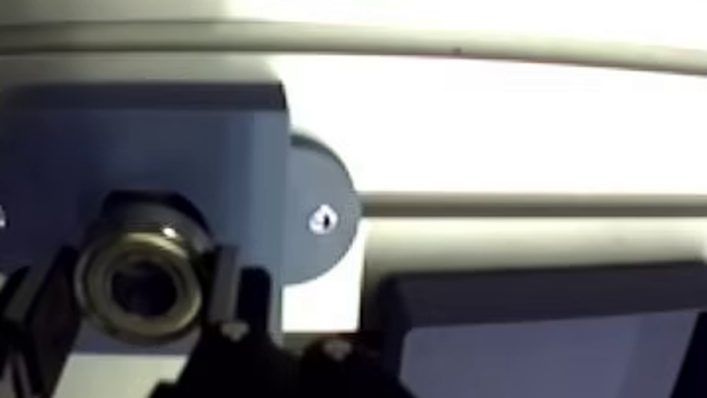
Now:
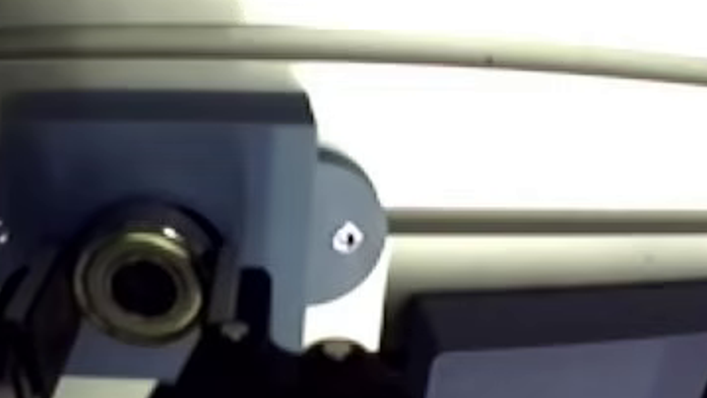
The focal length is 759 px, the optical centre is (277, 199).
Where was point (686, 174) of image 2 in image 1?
[654, 159]
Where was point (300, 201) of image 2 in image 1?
[279, 185]
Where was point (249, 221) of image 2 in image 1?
[231, 207]
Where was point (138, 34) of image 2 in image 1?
[128, 30]
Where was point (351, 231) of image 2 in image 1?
[326, 213]
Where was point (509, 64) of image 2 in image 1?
[478, 55]
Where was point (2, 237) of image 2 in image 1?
[0, 221]
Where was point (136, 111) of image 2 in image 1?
[126, 101]
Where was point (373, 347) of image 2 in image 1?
[354, 328]
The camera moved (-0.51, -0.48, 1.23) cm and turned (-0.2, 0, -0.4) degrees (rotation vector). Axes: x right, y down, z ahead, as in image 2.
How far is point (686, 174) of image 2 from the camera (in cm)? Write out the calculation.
In image 1: (654, 159)
Lens distortion: too large to triangulate
Depth ~ 21.0 cm
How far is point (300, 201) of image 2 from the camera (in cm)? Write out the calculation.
In image 1: (279, 185)
Lens distortion: small
With the camera's turn undone = (279, 185) rotated by (0.2, 0, 0.4) degrees = (279, 182)
Parallax in x = 279 - 300 = -21 px
Pixels from centre = 279 - 277 = 2 px
Depth = (focal length * move right - pixels from centre * move ahead) / parallax = (759 * (-0.51) - 2 * 1.23) / (-21) = (-387.09 - 2.46) / (-21) = -389.55 / (-21) = 18.6 cm
